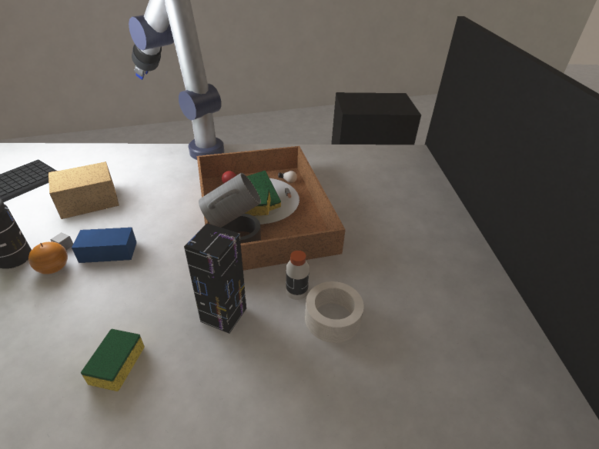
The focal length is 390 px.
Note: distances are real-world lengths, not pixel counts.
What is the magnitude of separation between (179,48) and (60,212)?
528mm

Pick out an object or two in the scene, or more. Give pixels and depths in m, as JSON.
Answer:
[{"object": "mug", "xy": [229, 201], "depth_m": 0.824}, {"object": "bulb", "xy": [289, 176], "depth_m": 1.106}, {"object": "box", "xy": [217, 276], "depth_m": 0.633}]

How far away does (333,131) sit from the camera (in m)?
2.211

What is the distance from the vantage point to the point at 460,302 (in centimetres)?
80.2

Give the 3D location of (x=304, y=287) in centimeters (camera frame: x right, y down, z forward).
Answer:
(1.0, 12.6, 77.9)

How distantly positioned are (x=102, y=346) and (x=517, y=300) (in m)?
0.809

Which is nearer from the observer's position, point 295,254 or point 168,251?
point 295,254

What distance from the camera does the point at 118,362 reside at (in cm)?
63.6

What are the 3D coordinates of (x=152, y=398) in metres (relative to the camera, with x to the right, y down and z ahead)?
(-0.238, 0.283, 0.630)

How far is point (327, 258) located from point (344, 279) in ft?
0.236

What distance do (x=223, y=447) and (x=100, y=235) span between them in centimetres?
53.5

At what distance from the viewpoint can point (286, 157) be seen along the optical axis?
116.2 centimetres

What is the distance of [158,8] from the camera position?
3.312 feet

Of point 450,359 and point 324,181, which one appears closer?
point 450,359

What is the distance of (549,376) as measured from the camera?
678 millimetres

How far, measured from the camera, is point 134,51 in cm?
117.5

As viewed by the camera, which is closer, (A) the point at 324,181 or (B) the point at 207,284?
(B) the point at 207,284

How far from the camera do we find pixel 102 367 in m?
0.627
